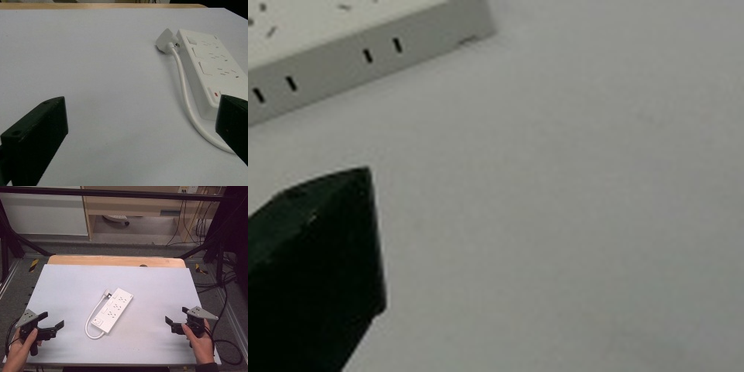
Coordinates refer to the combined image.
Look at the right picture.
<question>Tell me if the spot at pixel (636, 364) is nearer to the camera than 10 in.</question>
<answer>Yes.</answer>
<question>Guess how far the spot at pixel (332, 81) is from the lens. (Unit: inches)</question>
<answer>I'd say 10.8 in.</answer>
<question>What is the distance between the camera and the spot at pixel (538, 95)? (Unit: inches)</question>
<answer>That's 10.0 in.</answer>
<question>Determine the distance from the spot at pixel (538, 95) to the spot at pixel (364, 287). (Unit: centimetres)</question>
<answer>Just about 17.2 cm.</answer>
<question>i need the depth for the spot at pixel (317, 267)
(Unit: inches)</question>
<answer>3.2 in from the camera.</answer>
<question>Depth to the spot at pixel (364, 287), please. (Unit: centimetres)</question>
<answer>9.3 cm from the camera.</answer>
